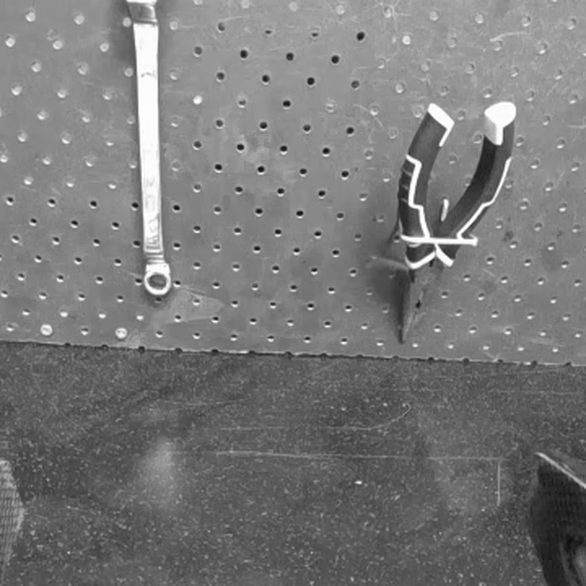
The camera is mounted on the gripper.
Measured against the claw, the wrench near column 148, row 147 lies left.
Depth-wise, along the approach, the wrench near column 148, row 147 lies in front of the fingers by 248 mm.
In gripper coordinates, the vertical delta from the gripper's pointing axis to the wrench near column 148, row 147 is 12 mm up.
